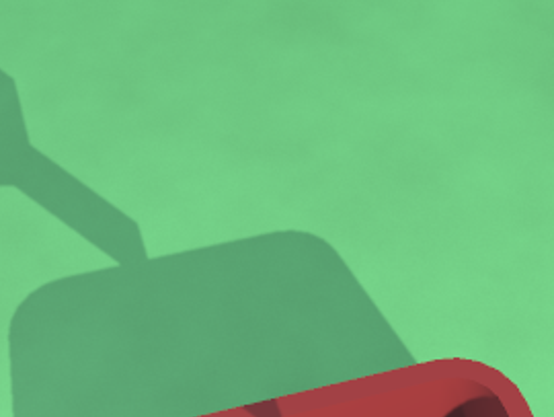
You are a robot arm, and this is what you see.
Q1. Figure out the depth difference between the spot at pixel (509, 153) and the closer spot at pixel (364, 403)
I need it in centimeters.
A1. 10.0

Q2. Figure out the depth difference between the spot at pixel (255, 313) and the closer spot at pixel (501, 397)
I need it in centimeters.
A2. 7.2

Q3. Calculate the distance from the spot at pixel (509, 153) to the spot at pixel (255, 313). I need it in centimeters.
A3. 10.1

Q4. What's the distance to the spot at pixel (56, 313) from the camera position, in centimeters?
A4. 27.1

Q5. Depth to the spot at pixel (241, 220), please. I need it in centimeters.
A5. 28.9

Q6. For the log: distance between the spot at pixel (364, 403) and the spot at pixel (56, 313), in centimeters?
A6. 11.1

